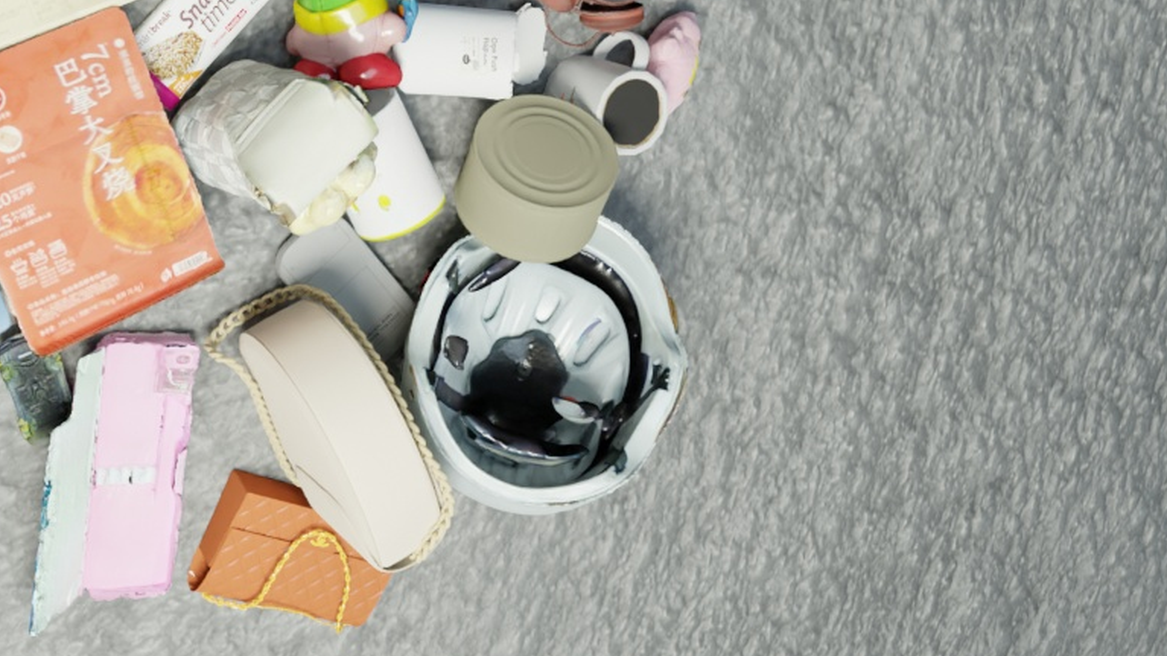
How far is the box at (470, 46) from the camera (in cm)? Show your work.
Opposite edges: (393, 52), (546, 52)
Real size ~ 13.1 cm
Size in the image = 546 - 393 = 153 px
Focal length ~ 1400 px
Distance = focal length * real size / size in the image = 1400 * 13.1 / 153 = 119.9 cm
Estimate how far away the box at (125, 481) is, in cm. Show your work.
Opposite edges: (190, 334), (31, 633)
Real size ~ 27.6 cm
Size in the image = sqrt((190 - 31)**2 + (633 - 334)**2) = 339 px
Distance = focal length * real size / size in the image = 1400 * 27.6 / 339 = 114.0 cm
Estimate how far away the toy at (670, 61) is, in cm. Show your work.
Opposite edges: (673, 13), (670, 111)
Real size ~ 8.9 cm
Size in the image = sqrt((673 - 670)**2 + (111 - 13)**2) = 98 px
Distance = focal length * real size / size in the image = 1400 * 8.9 / 98 = 127.1 cm
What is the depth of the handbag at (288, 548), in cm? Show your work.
Opposite edges: (208, 522), (379, 599)
Real size ~ 16.6 cm
Size in the image = sqrt((379 - 208)**2 + (599 - 522)**2) = 188 px
Distance = focal length * real size / size in the image = 1400 * 16.6 / 188 = 123.6 cm
